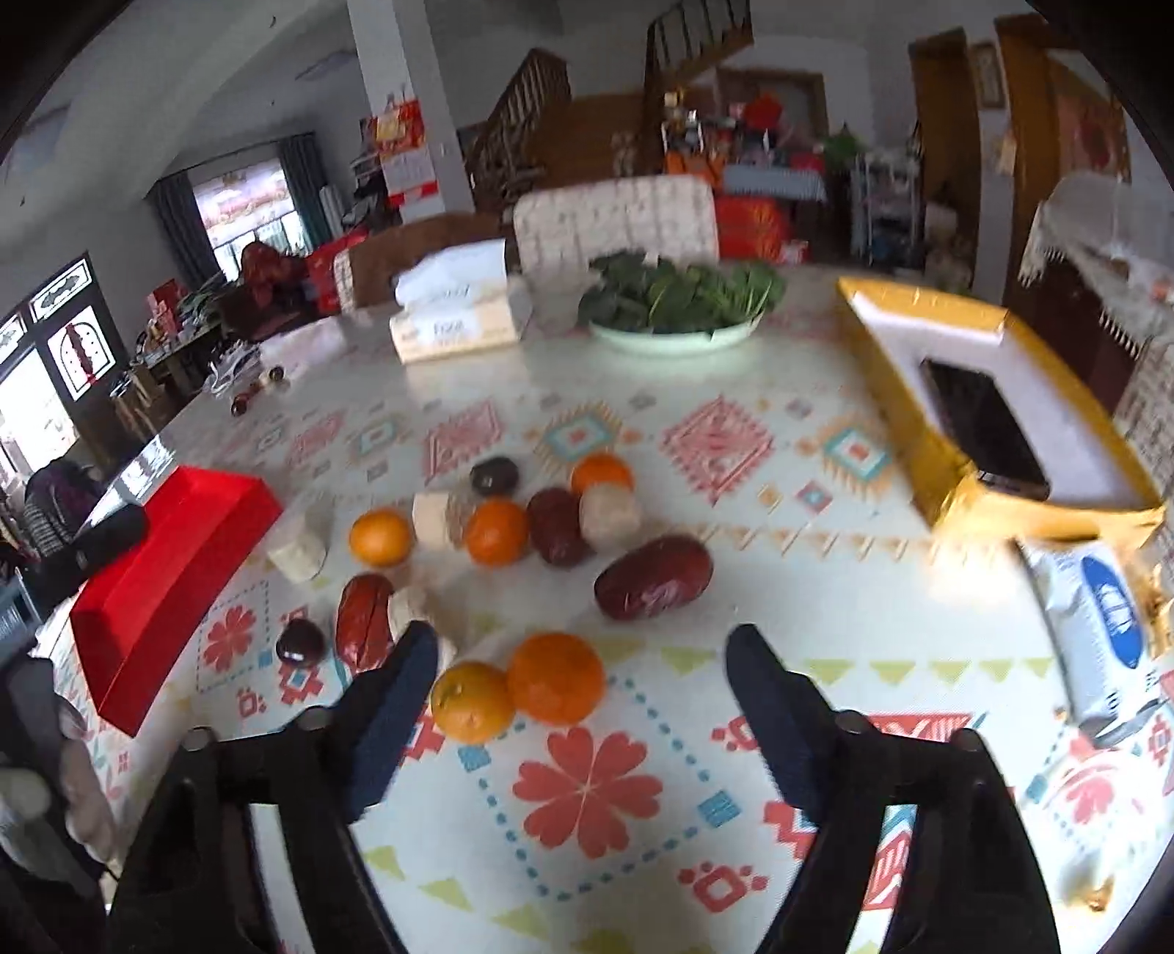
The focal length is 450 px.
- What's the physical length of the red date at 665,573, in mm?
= 51
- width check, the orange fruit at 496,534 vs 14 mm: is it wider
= Yes.
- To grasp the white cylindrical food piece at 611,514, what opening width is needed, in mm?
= 29
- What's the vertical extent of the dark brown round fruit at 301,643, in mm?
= 23
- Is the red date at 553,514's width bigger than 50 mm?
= No.
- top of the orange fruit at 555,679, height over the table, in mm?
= 31
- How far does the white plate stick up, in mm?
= 19
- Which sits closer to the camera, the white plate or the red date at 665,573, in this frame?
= red date
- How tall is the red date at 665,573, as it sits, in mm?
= 28
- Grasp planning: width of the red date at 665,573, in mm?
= 28
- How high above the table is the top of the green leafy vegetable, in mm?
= 59
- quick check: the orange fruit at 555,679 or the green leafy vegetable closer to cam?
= orange fruit
